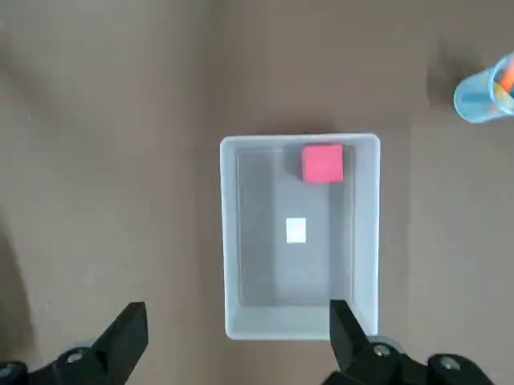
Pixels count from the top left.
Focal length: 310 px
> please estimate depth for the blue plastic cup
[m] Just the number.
0.482
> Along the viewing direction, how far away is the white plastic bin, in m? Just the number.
0.578
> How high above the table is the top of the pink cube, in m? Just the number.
0.070
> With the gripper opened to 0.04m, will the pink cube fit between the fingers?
No
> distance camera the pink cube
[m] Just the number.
0.496
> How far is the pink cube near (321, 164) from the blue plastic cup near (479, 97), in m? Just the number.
0.266
